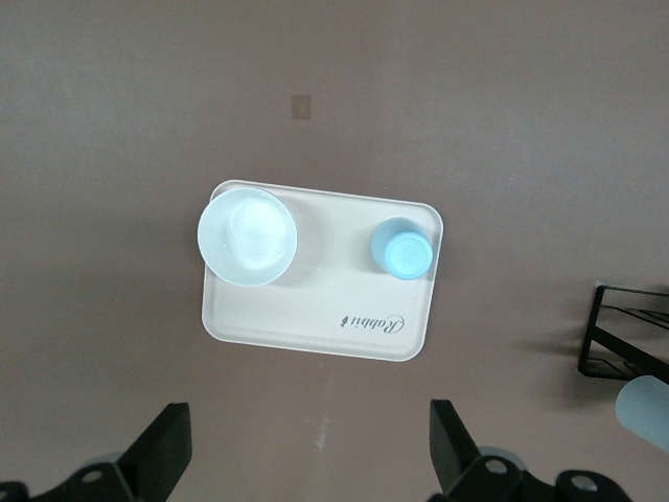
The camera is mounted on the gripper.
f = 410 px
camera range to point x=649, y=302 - 22 inches
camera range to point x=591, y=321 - 22 inches
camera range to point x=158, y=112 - 20 inches
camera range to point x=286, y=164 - 21 inches
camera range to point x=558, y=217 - 21 inches
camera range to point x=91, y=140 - 21 inches
